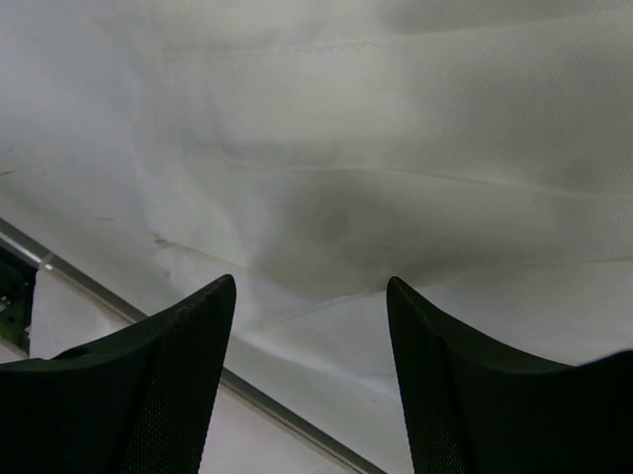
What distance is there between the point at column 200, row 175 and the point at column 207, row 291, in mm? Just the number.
85
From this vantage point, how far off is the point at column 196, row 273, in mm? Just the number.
224
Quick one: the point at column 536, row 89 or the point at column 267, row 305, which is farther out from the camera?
point at column 267, row 305
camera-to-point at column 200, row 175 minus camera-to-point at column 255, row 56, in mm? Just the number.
35
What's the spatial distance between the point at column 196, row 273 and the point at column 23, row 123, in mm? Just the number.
124
